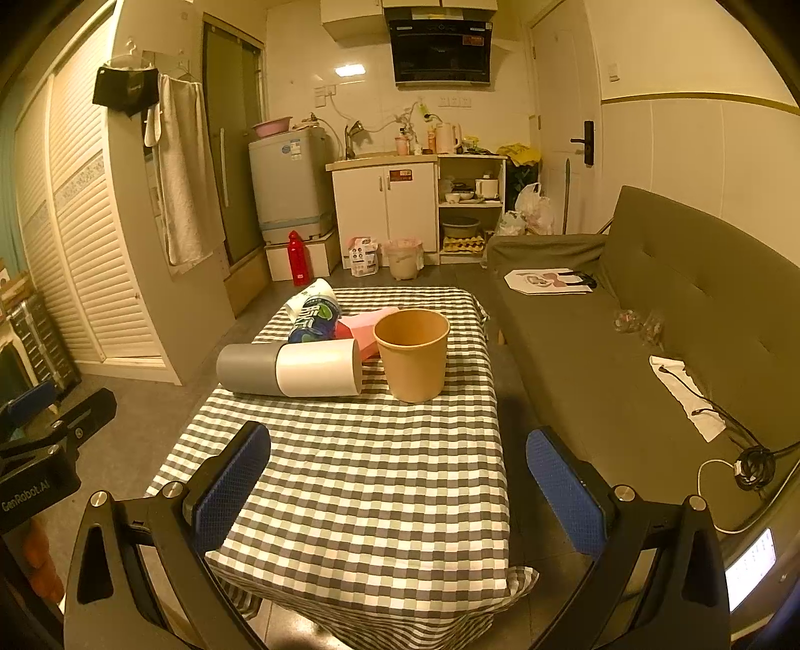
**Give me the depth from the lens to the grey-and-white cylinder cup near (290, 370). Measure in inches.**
14.0 in

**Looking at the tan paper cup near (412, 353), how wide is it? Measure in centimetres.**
7.6 cm

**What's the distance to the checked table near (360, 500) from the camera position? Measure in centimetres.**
26.1 cm

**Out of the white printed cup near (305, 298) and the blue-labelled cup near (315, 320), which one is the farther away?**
the white printed cup

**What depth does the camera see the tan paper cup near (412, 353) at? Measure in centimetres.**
32.5 cm

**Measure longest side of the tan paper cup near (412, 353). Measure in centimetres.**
11.7 cm

